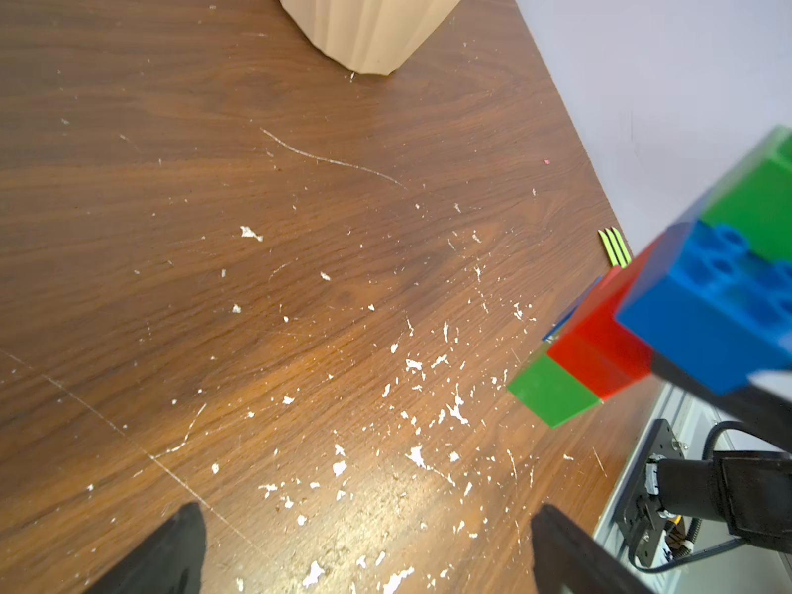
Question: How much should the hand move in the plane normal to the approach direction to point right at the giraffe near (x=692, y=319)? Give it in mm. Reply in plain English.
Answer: Aligning the claw with the giraffe near (x=692, y=319) in the gripper frame takes 83 mm to the right and 49 mm up.

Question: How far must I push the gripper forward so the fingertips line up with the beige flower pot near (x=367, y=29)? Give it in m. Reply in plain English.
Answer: The gripper's remaining advance to be level with the beige flower pot near (x=367, y=29) is 0.290 m.

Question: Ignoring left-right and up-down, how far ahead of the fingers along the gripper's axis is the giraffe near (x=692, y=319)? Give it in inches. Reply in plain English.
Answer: The gripper's remaining advance to be level with the giraffe near (x=692, y=319) is 0.5 in.

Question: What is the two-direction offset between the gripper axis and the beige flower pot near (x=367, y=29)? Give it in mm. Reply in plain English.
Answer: The in-plane displacement from the gripper axis to the beige flower pot near (x=367, y=29) amounts to 2 mm to the right and 163 mm up.

